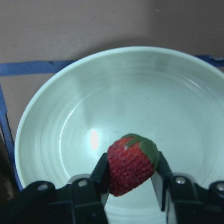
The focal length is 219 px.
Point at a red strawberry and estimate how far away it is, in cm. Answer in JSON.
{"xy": [130, 163], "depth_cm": 13.1}
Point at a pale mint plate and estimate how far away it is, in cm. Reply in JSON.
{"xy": [56, 93], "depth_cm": 16.5}
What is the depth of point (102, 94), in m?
0.176
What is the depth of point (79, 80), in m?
0.164
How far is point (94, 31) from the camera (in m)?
0.163
